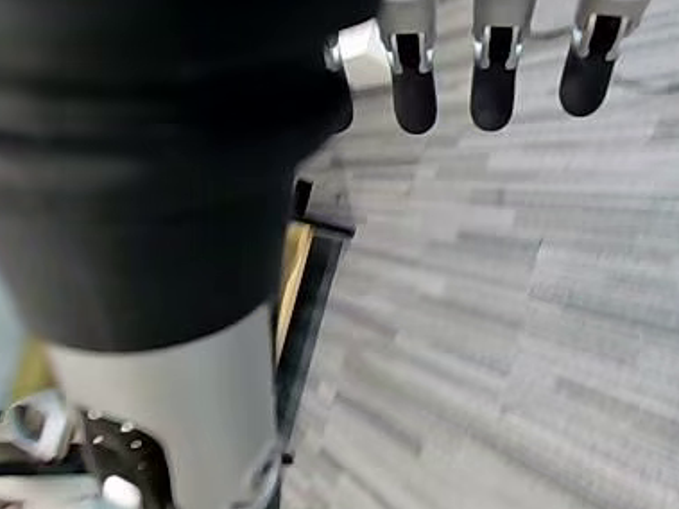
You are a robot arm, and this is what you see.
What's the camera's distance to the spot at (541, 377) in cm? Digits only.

74.7

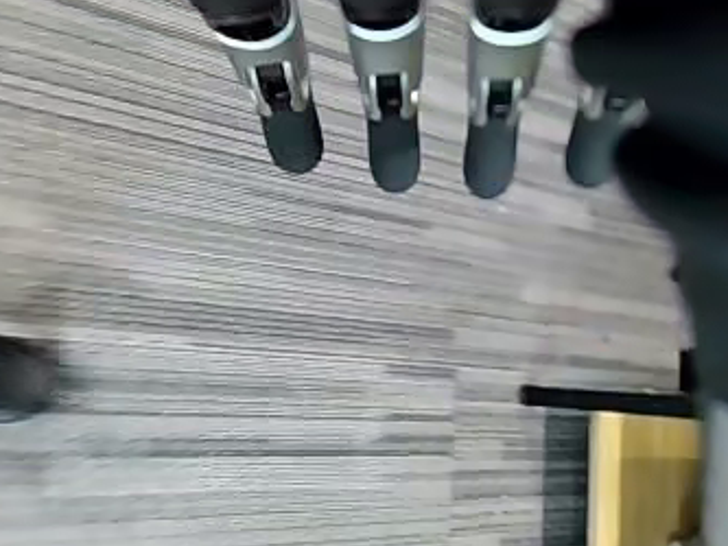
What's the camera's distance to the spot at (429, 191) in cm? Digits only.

71.2

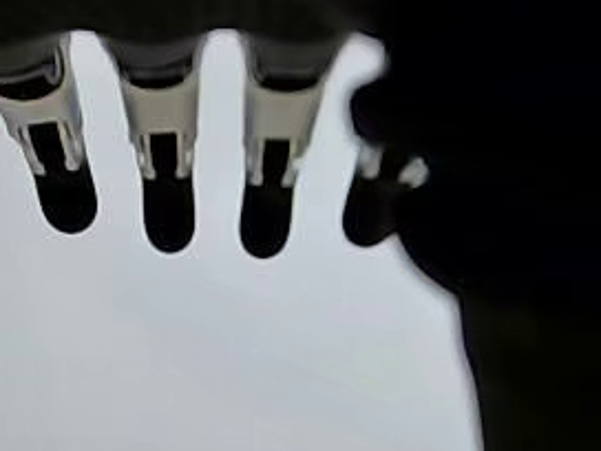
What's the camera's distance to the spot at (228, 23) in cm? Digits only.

7.5

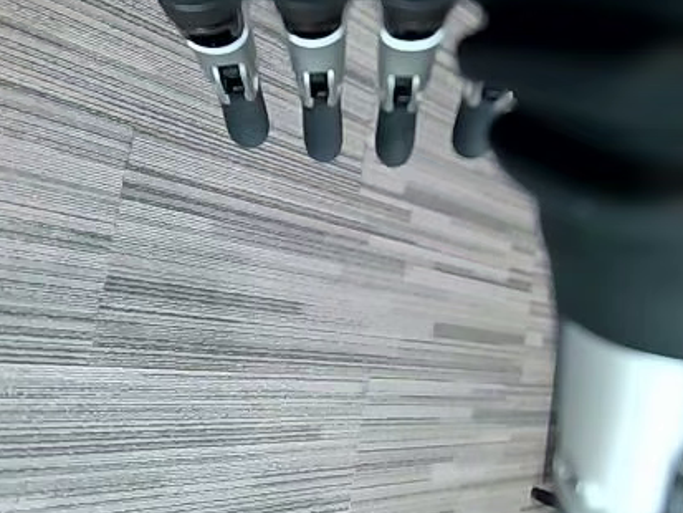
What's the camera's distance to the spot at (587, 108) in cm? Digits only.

5.4

